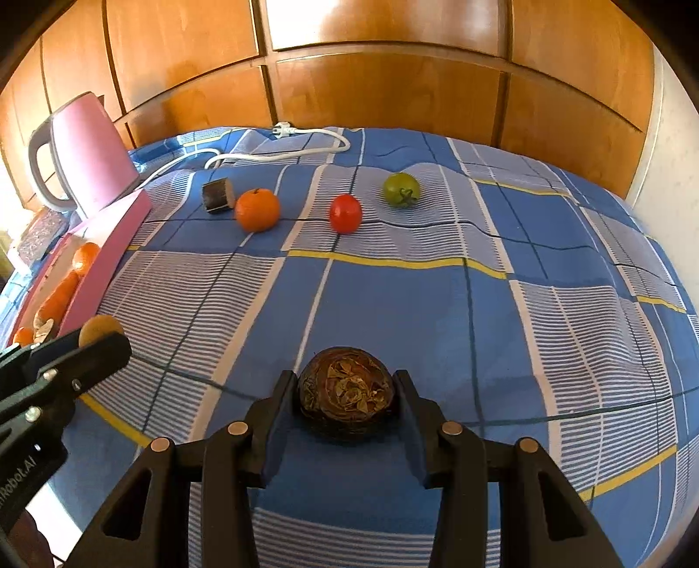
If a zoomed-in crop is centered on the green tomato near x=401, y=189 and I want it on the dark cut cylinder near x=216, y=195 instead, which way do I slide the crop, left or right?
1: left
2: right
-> 1
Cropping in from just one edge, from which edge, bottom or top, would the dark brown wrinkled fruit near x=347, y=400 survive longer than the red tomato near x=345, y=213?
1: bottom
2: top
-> 2
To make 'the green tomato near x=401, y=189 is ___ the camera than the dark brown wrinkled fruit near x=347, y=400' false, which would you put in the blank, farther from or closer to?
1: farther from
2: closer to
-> 2
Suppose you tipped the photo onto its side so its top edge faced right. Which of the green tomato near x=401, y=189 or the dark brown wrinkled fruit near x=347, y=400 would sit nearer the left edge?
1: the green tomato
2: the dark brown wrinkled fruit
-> 2
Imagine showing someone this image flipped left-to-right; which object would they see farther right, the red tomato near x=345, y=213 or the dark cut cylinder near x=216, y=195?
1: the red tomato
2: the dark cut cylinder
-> 2
